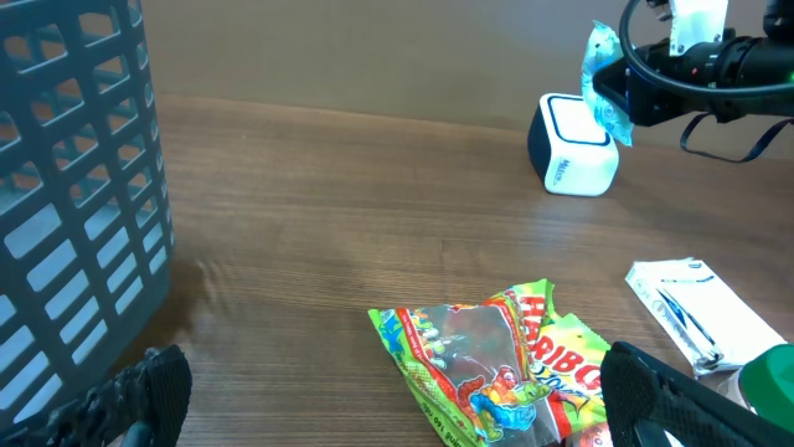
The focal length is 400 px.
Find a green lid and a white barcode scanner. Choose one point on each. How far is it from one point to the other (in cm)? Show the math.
Green lid: at (767, 373), depth: about 24.8 cm
White barcode scanner: at (575, 157), depth: about 48.4 cm
Offset in the image plane: about 17.4 cm
Depth offset = 48.4 - 24.8 = 23.6 cm
Distance = sqrt(offset in the image plane^2 + depth offset^2) = sqrt(17.4^2 + 23.6^2) = 29.3 cm
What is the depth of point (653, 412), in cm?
7.4
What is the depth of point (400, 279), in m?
0.372
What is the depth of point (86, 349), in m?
0.239
